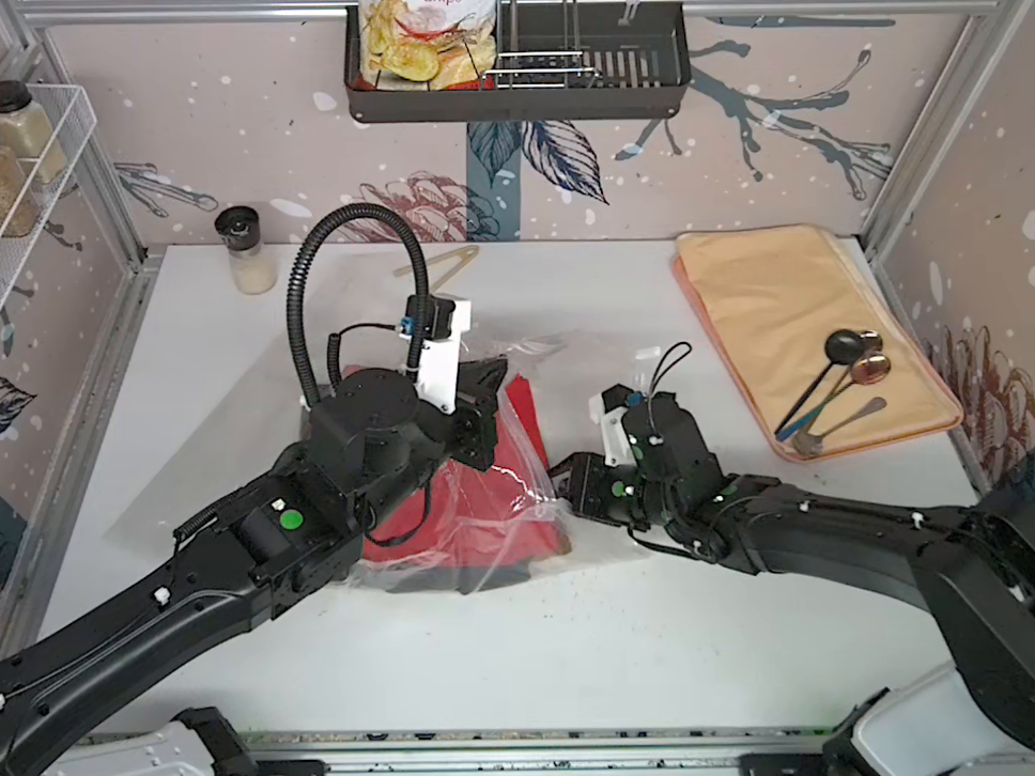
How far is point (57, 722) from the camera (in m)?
0.429
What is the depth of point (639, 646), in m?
0.851
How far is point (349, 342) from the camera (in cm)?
61.8
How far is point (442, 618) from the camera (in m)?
0.864
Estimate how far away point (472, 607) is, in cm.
87.0
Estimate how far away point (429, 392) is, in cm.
63.1
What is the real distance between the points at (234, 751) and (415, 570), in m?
0.231
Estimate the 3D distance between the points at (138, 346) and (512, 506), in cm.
64.9
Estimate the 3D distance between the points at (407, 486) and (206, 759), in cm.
28.8
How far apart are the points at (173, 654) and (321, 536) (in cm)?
11.3
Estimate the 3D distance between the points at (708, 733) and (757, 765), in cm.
6.0
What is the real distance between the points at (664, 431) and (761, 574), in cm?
14.1
